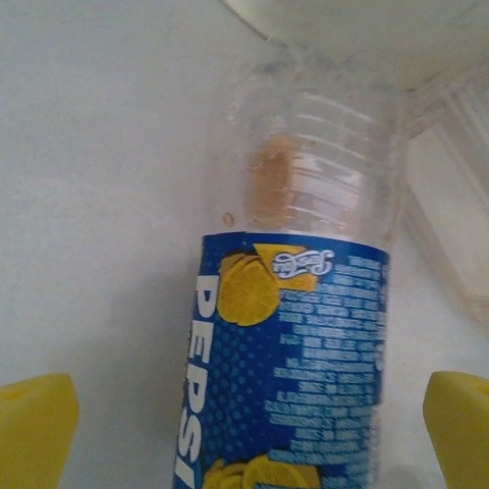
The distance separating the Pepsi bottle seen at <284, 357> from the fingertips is 0.012 m.
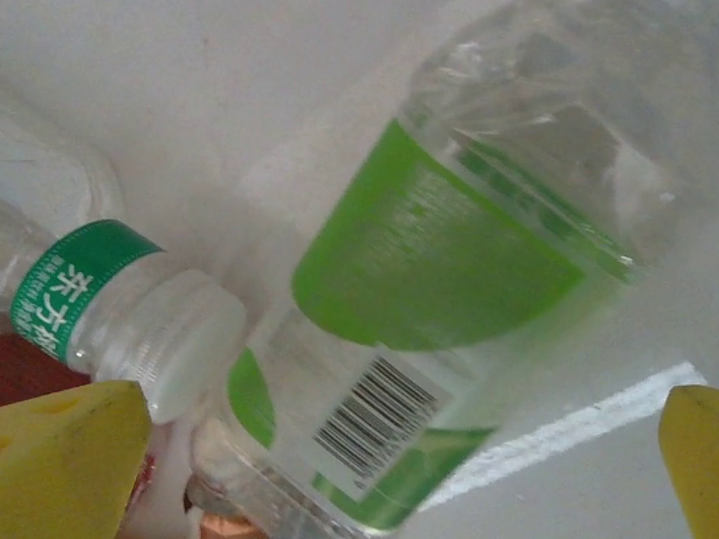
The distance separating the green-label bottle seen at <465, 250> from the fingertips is 0.032 m.
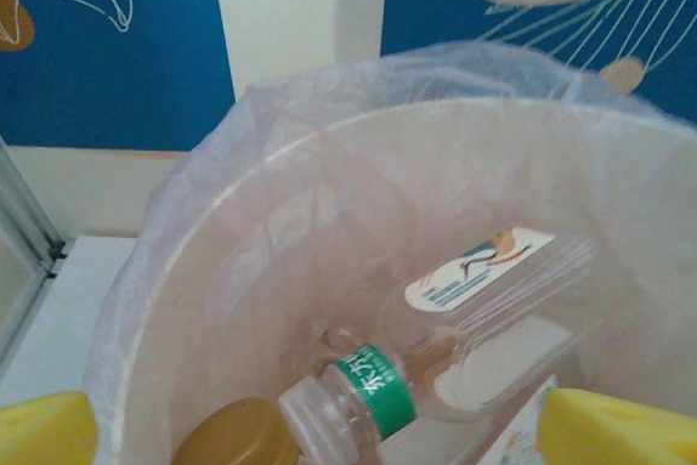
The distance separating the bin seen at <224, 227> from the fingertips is 0.097 m.
